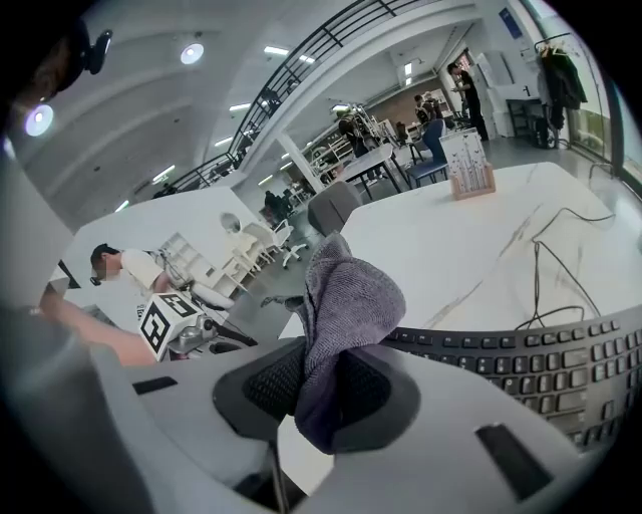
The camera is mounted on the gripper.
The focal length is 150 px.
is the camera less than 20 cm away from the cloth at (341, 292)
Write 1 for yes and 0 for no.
1
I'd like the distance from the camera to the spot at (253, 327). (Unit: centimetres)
Estimated at 187.7 cm.
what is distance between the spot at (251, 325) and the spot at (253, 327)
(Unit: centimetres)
Straight line: 9.1 cm.
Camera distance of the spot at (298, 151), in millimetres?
Roughly 3656 mm from the viewpoint.
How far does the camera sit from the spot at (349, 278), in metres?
It's roughly 0.100 m from the lens.
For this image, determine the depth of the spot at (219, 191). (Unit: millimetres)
3170 mm or so.
